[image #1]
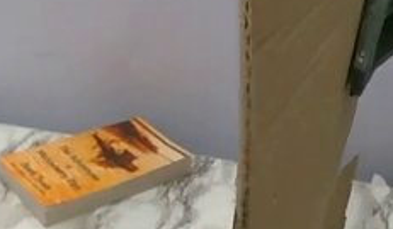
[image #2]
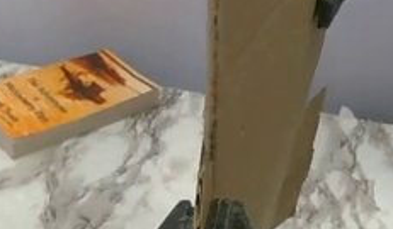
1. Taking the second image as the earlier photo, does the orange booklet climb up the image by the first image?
No.
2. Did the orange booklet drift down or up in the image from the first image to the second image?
Up.
